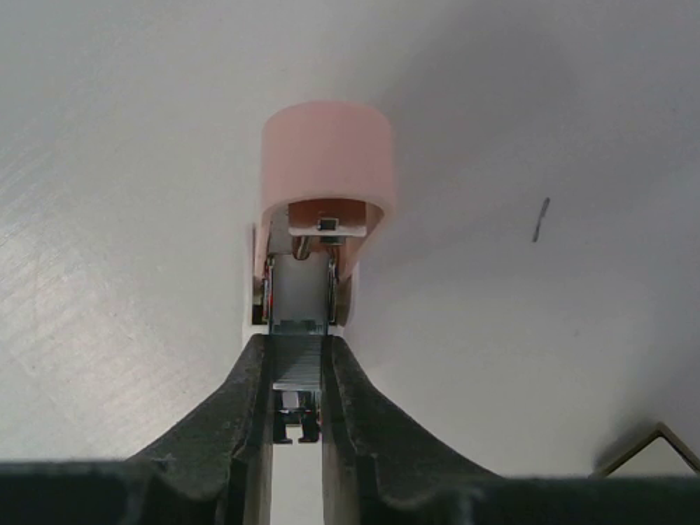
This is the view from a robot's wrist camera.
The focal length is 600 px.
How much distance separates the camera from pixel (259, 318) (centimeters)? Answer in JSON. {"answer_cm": 14.2}
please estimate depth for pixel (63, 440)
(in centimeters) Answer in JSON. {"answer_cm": 17.9}
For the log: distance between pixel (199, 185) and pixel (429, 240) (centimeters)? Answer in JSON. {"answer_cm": 6.3}
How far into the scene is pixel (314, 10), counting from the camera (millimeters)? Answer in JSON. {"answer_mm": 148}
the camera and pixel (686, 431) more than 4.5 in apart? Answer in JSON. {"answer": true}
